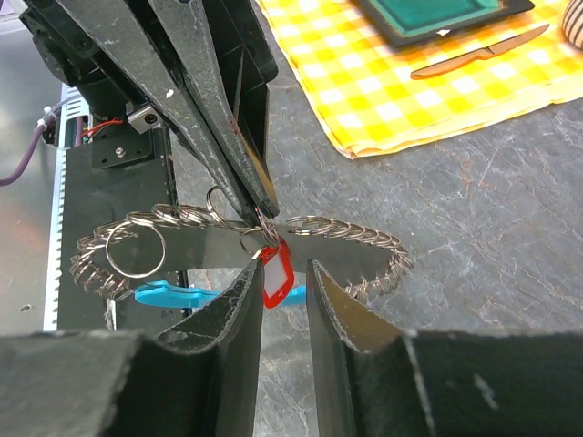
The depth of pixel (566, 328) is 287 millimetres.
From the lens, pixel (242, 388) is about 89 millimetres away.
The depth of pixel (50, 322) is 321 millimetres.
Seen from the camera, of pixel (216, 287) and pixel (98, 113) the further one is pixel (98, 113).
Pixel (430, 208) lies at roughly 352 millimetres from the camera.
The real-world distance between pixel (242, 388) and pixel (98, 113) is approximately 438 millimetres.
